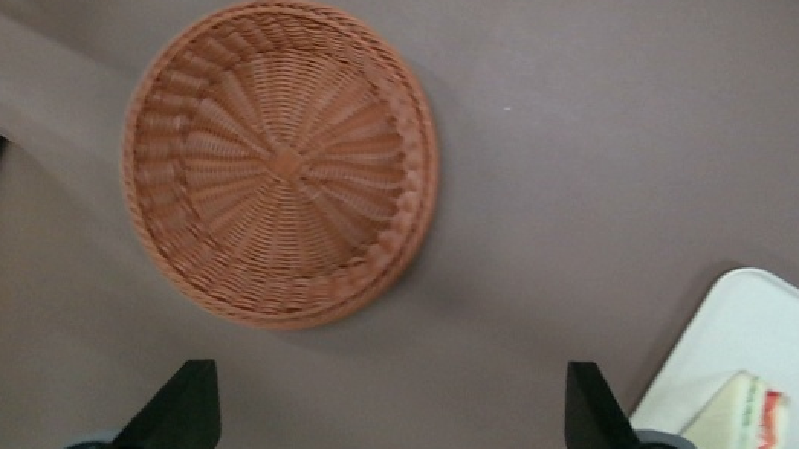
The basket at [281, 162] lies roughly 43 cm from the fingertips.
